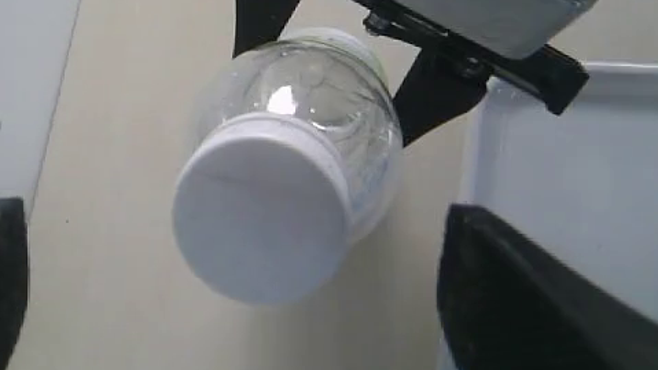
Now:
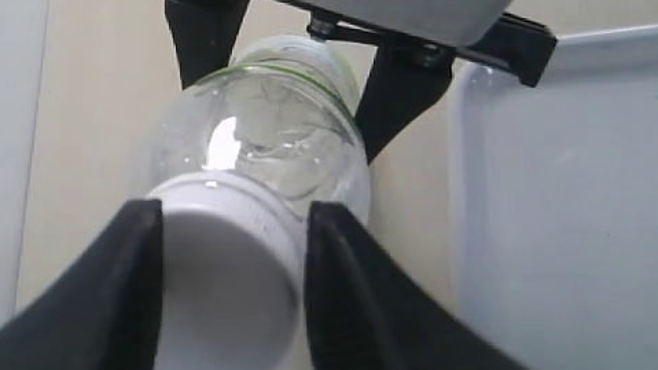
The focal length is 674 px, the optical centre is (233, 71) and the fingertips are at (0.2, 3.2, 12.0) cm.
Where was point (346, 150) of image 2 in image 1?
[391, 128]
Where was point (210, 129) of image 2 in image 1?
[270, 89]
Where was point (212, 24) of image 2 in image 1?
[276, 0]
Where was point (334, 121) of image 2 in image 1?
[382, 102]
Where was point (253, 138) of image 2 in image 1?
[309, 103]
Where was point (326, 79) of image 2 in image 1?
[372, 68]
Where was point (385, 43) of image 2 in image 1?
[427, 50]
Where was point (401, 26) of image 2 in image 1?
[464, 31]
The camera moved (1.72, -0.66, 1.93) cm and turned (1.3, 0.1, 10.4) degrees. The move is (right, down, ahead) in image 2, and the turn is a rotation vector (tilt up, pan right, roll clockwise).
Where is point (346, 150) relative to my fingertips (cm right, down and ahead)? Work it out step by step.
Same point in image 1: (391, 128)
Lens distortion: small
With the camera's turn undone = (391, 128) rotated by (-1.3, -0.1, -10.4) degrees = (399, 114)
Shift in x = 399 - 346 = 53 px
Pixels from centre = 399 - 233 = 166 px
Depth = (focal length × move right - pixels from centre × move ahead) / shift = (674 × 1.72 - 166 × 1.93) / 53 = (1159.28 - 320.38) / 53 = 838.9 / 53 = 15.8 cm
Right of the camera = (x - centre x) × depth / focal length = (346 - 233) × 15.8 / 674 = 2.6 cm
Down from the camera = (y - centre y) × depth / focal length = (150 - 71) × 15.8 / 674 = 1.9 cm
Offset = (right, down, depth) - fingertips = (2.6, 1.9, 15.8) - (0.2, 3.2, 12.0) = (2.4, -1.3, 3.8) cm
If I closed now, would that point be between the fingertips? no
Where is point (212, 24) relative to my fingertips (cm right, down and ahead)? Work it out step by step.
Same point in image 1: (276, 0)
Lens distortion: small
With the camera's turn undone = (276, 0) rotated by (-1.3, -0.1, -10.4) degrees = (263, 9)
Shift in x = 263 - 212 = 51 px
Pixels from centre = 263 - 233 = 30 px
Depth = (focal length × move right - pixels from centre × move ahead) / shift = (674 × 1.72 - 30 × 1.93) / 51 = (1159.28 - 57.9) / 51 = 1101.38 / 51 = 21.6 cm
Right of the camera = (x - centre x) × depth / focal length = (212 - 233) × 21.6 / 674 = -0.7 cm
Down from the camera = (y - centre y) × depth / focal length = (24 - 71) × 21.6 / 674 = -1.5 cm
Offset = (right, down, depth) - fingertips = (-0.7, -1.5, 21.6) - (0.2, 3.2, 12.0) = (-0.9, -4.7, 9.6) cm
If I closed now, would that point be between the fingertips? no
